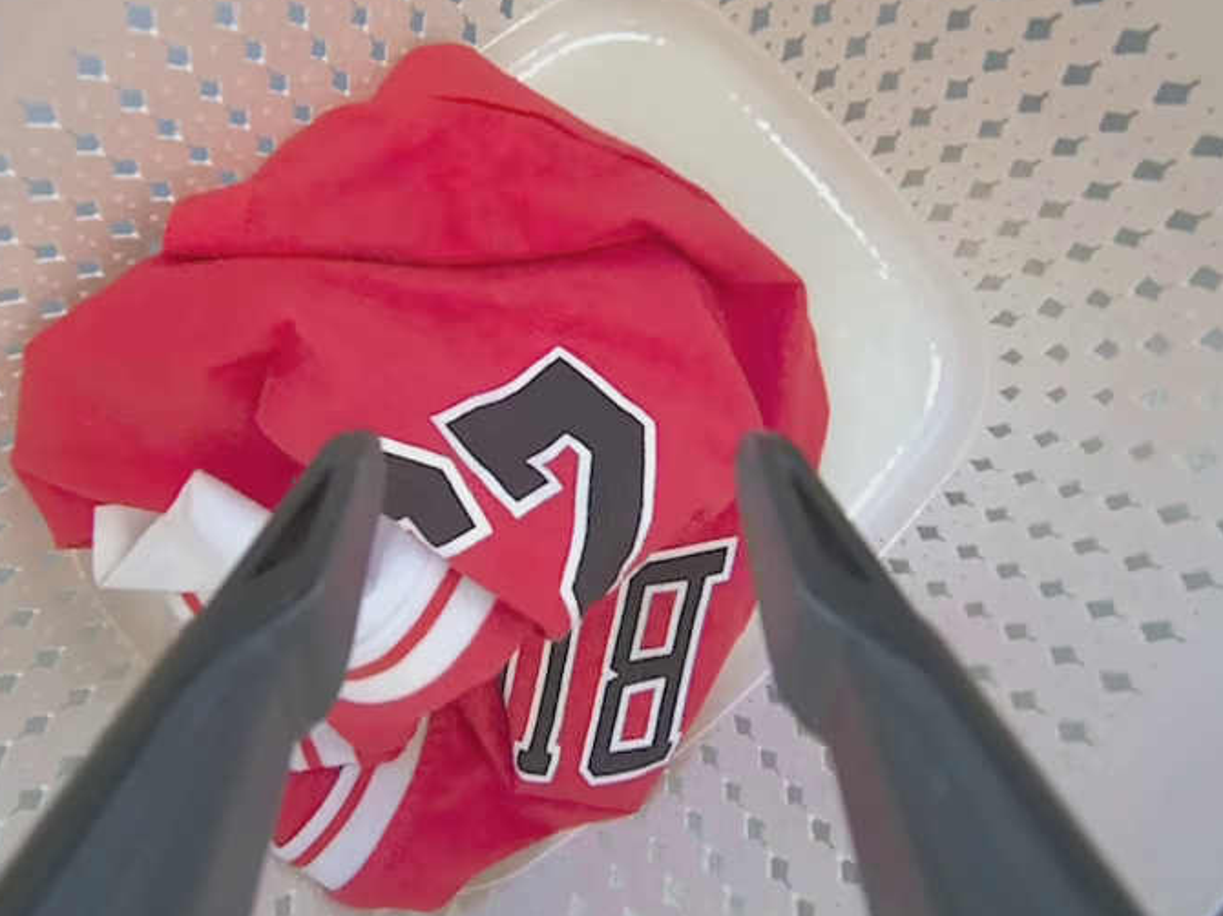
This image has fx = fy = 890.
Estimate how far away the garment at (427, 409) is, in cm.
21.2
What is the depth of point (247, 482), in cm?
18.9
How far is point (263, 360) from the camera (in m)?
0.18
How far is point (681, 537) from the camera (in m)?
0.22
